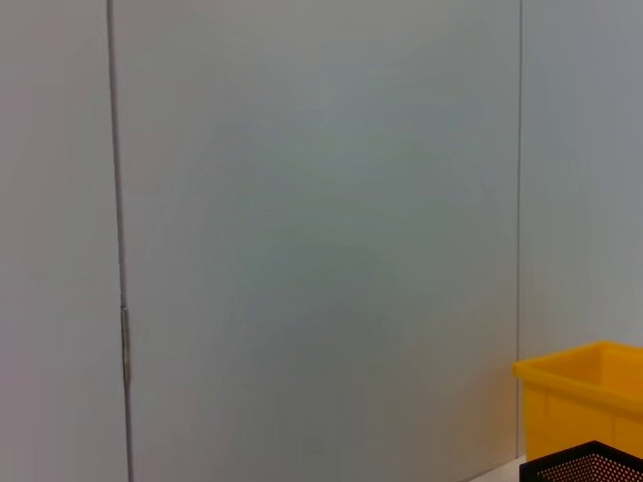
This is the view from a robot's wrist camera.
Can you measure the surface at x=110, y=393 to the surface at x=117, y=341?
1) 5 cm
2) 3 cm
2
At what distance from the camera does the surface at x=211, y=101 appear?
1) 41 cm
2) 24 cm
1
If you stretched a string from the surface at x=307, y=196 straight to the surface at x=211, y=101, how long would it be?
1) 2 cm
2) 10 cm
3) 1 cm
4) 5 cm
2
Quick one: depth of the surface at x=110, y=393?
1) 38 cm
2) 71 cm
1
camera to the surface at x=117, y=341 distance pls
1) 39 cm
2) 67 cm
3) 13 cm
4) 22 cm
1
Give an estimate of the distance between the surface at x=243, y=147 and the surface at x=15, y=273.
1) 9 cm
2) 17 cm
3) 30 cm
2
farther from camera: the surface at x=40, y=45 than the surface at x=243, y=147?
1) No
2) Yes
1
